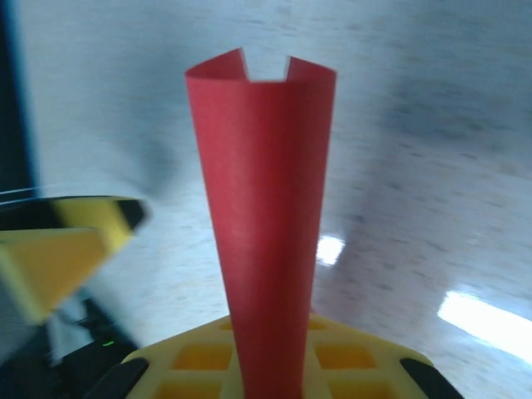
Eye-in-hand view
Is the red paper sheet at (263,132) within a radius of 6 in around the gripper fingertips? Yes.
